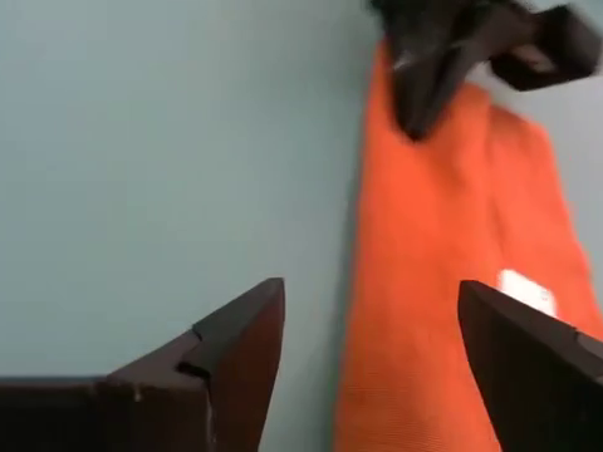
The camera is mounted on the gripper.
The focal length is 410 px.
[request] Say which is more distant from the camera: the spot at pixel column 402, row 335 or the spot at pixel column 569, row 63.
[reply] The spot at pixel column 569, row 63.
[request] Could you check which is nearer to the camera, the spot at pixel column 403, row 255 or the spot at pixel column 416, row 143?
[reply] The spot at pixel column 403, row 255.
[request] Estimate the real-world distance between the spot at pixel column 403, row 255 and the spot at pixel column 569, row 63. Use inches.
[reply] 7.2 inches.
[request] Work out how far the spot at pixel column 402, row 335 is from the spot at pixel column 158, row 77. Use inches.
[reply] 6.8 inches.
